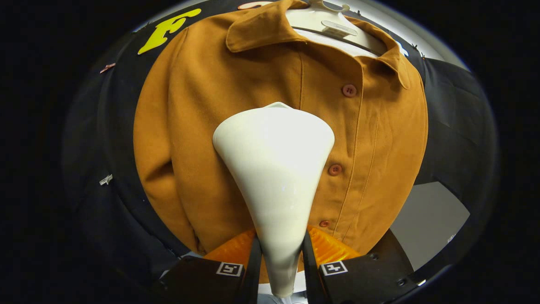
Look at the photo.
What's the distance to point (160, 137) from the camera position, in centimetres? Approximately 12.1cm.
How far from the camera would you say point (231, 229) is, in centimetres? It's roughly 16.0cm from the lens.
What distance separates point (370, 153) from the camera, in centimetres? Approximately 15.3cm.
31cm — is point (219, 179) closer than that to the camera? Yes
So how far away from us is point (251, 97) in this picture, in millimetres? About 126mm from the camera.
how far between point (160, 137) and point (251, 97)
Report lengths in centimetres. Approximately 10.0cm.
